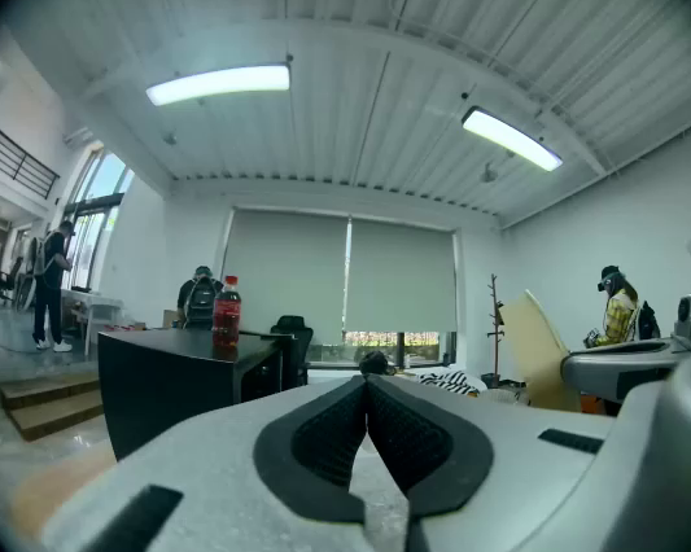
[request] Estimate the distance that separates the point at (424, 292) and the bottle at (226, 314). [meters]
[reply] roughly 2.68 metres
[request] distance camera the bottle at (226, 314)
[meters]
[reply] roughly 0.37 metres
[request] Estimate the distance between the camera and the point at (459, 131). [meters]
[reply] roughly 1.46 metres
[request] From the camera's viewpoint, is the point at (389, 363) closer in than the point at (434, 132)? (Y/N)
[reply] N
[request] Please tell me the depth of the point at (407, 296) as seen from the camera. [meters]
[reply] roughly 2.63 metres
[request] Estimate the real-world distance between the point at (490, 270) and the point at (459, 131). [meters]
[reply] roughly 2.14 metres
